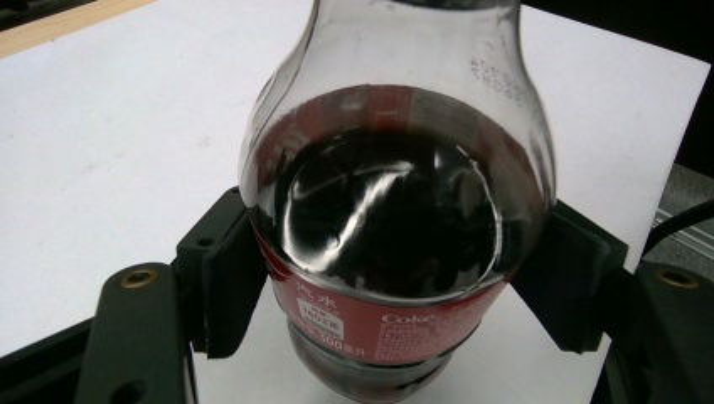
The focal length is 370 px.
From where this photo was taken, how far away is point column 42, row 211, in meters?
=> Depth: 0.226 meters.
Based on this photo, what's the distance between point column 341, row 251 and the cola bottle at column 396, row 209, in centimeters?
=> 1.3 centimeters or so.
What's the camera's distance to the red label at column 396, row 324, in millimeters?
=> Estimated at 71 millimeters.
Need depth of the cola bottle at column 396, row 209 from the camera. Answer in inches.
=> Around 2.7 inches.
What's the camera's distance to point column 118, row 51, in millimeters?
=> 337 millimeters, roughly.
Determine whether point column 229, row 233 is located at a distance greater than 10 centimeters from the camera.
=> no
